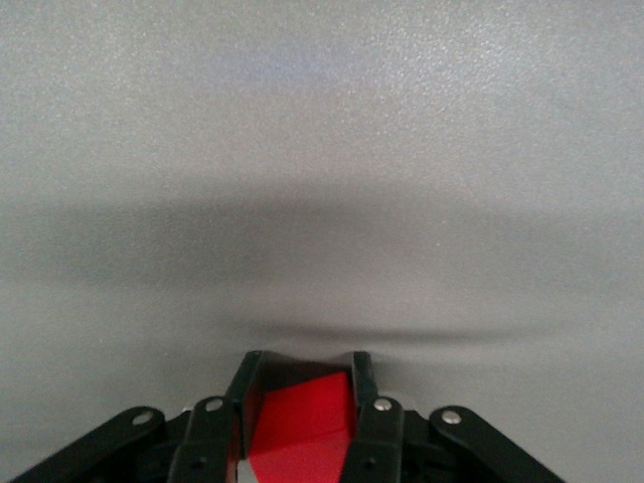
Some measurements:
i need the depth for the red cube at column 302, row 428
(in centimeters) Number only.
12.4
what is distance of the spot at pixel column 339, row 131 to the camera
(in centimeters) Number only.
13.1
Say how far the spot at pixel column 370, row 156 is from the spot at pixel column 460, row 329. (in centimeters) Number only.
7.2
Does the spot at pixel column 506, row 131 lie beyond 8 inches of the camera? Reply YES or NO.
NO.
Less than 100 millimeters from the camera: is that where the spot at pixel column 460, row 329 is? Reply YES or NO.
NO.
